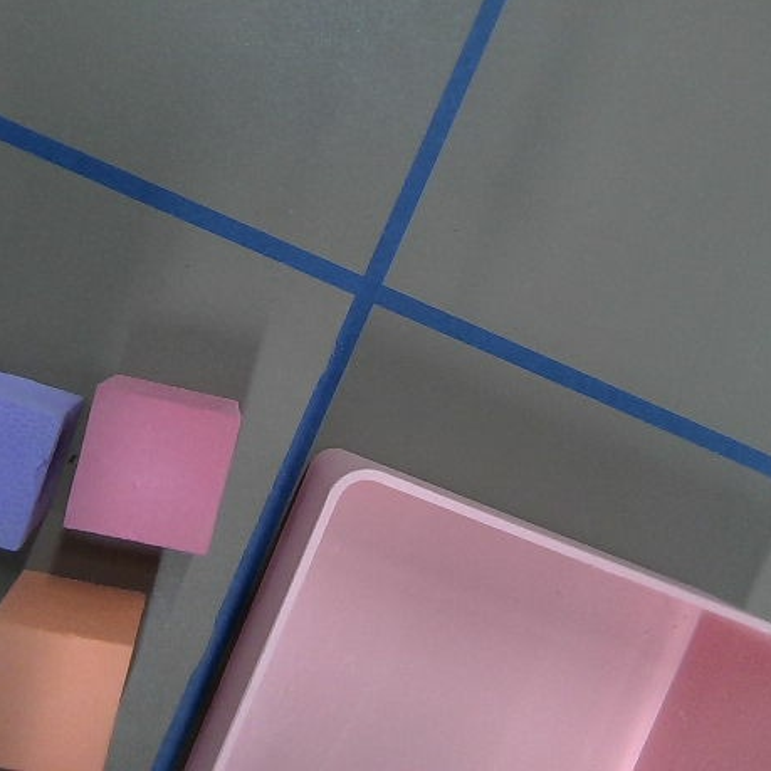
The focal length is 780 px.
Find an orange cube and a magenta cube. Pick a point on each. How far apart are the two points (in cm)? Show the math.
Orange cube: at (59, 644), depth ≈ 31.6 cm
Magenta cube: at (160, 442), depth ≈ 31.4 cm
Offset in the image plane ≈ 9.2 cm
Depth offset = 31.6 − 31.4 = 0.2 cm
Total distance = √(offset in the image plane² + depth offset²) = √(9.2² + 0.2²) = 9.2 cm
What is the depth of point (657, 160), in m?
0.385
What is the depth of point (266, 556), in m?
0.382
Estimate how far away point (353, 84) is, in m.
0.367
